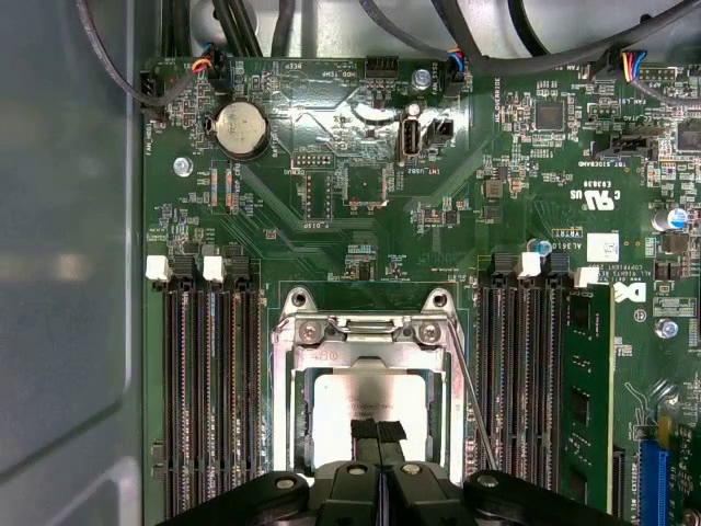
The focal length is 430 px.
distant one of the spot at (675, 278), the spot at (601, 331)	the spot at (675, 278)
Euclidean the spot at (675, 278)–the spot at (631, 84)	0.080 m
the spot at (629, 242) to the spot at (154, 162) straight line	0.194 m
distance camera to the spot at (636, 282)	0.174 m
